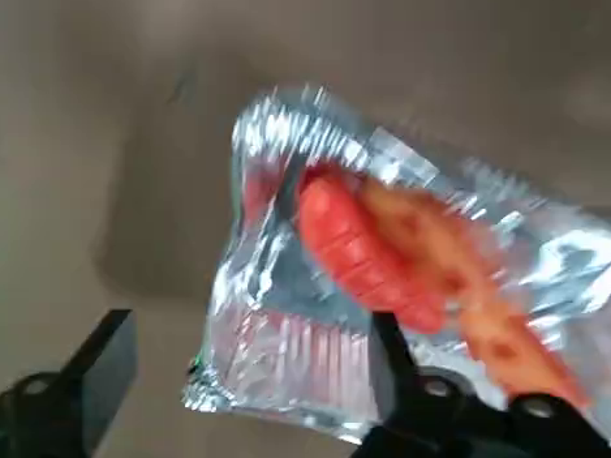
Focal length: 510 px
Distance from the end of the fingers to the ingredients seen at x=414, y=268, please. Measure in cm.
8.8 cm.
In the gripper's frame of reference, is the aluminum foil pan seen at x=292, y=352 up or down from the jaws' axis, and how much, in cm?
Down: 3.0 cm.
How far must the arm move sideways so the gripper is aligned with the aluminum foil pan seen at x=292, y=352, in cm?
Right: 1.2 cm.
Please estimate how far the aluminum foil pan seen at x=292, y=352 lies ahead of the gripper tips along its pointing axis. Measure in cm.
4.2 cm.
